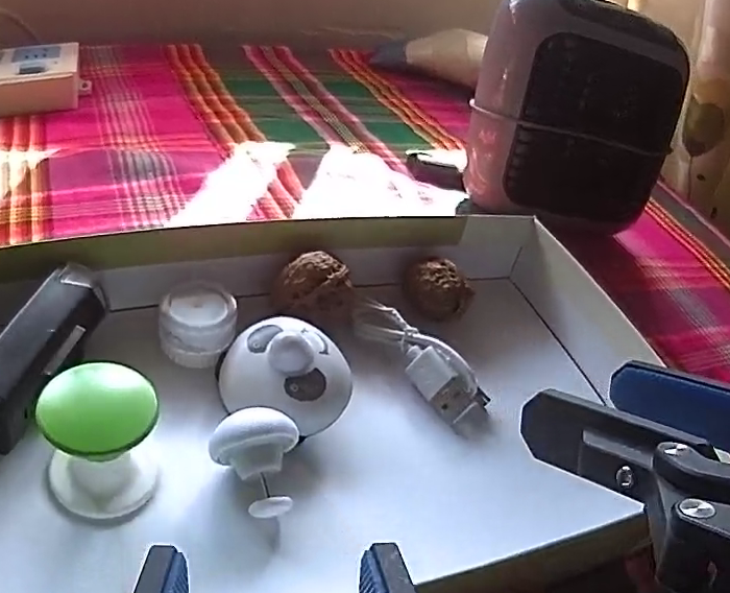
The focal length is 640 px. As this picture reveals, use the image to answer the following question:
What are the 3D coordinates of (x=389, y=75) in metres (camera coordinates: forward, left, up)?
(0.521, -0.024, 0.186)

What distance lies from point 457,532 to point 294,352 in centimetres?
7.5

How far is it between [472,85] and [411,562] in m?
0.431

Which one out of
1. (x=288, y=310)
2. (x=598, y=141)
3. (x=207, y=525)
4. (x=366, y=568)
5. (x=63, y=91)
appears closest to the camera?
(x=366, y=568)

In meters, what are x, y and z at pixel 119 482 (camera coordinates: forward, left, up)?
(0.165, 0.068, -0.051)

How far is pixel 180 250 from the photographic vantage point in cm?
22.2

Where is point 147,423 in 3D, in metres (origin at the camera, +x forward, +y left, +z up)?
(0.155, 0.055, -0.032)

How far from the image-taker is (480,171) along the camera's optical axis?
1.093ft

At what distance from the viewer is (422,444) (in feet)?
0.690

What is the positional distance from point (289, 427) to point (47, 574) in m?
0.079

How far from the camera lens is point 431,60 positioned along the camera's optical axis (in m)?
0.518

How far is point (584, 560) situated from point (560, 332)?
12.0 cm

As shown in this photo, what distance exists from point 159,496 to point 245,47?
434mm

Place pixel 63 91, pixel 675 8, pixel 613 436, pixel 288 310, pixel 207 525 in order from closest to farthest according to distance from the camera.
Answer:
pixel 613 436 < pixel 207 525 < pixel 288 310 < pixel 63 91 < pixel 675 8

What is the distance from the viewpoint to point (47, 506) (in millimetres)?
158

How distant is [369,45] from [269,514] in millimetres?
501

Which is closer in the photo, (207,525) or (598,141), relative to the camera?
(207,525)

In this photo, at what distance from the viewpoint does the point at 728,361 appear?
0.999ft

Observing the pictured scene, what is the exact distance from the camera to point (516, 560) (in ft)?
0.475

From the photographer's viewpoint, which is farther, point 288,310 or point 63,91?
point 63,91

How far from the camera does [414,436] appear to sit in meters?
0.212

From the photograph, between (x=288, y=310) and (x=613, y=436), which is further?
(x=288, y=310)

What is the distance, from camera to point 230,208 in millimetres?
299
